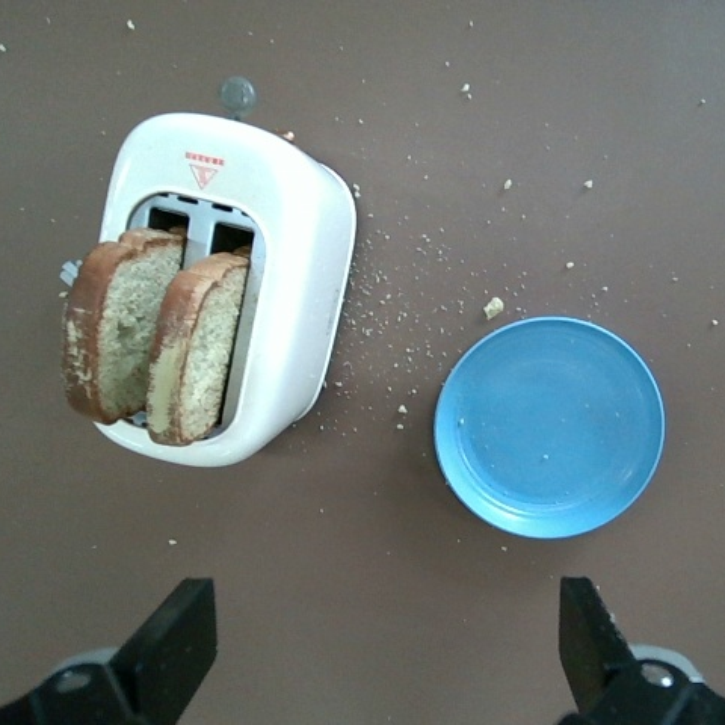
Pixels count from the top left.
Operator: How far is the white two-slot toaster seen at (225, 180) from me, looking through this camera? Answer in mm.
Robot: 346
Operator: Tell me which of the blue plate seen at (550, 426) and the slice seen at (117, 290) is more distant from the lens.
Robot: blue plate
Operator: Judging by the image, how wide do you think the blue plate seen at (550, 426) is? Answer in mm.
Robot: 195
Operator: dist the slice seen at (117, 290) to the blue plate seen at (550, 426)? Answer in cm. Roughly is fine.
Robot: 36
